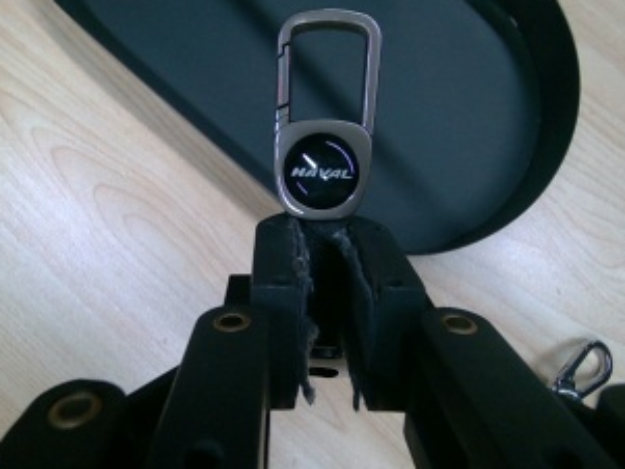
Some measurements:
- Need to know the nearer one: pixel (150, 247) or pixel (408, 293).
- Pixel (408, 293).
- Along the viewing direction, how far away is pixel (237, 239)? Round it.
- Approx. 23 centimetres.
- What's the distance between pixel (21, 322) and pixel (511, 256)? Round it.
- Approx. 25 centimetres.
